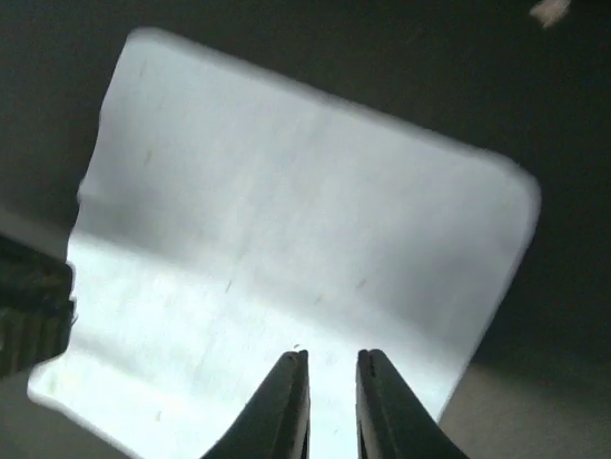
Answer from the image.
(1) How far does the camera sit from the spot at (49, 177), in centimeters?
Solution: 15.7cm.
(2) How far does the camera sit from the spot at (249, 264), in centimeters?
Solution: 13.6cm.
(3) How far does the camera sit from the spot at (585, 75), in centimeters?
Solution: 10.1cm.
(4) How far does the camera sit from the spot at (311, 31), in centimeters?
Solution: 12.1cm.
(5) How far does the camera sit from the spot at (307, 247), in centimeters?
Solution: 13.0cm.
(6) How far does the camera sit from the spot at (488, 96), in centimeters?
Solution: 10.9cm.
